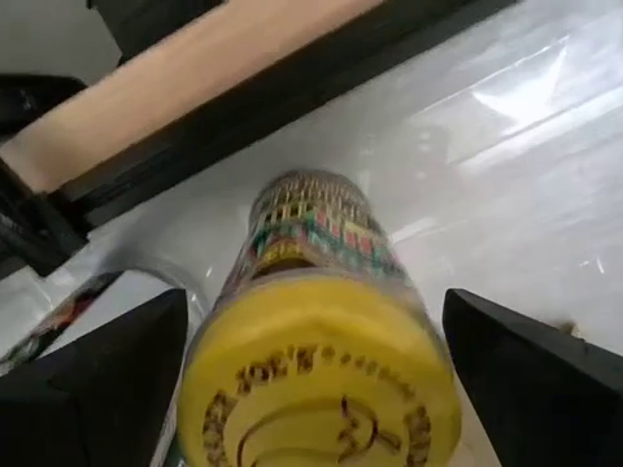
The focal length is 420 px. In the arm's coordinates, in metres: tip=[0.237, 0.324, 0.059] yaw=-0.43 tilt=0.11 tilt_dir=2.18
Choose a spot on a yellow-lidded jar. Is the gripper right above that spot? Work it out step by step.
Yellow-lidded jar: at (310, 323)
Where the gripper would land: (320, 310)
Error right in the picture ≈ -0.001 m
Error up in the picture ≈ 0.019 m, ignoring height (the point only appears below the landing spot because of the viewpoint)
Picture right, in the arm's axes = (cos(yaw), sin(yaw)) = (cos(-0.43), sin(-0.43)) = (0.909, -0.417)
Picture up, in the arm's axes = (-sin(yaw), cos(yaw)) = (0.417, 0.909)
Move = error right × picture right + error up × picture up = -0.001 × (0.909, -0.417) + 0.019 × (0.417, 0.909) = (0.007, 0.018) m
Goal = tip + move = (0.237, 0.324) + (0.007, 0.018) = (0.244, 0.342) m
Distance to move = √(0.007² + 0.018²) = 0.019 m
Lined up (within 0.02 m)? 0.019 < 0.02, so yes
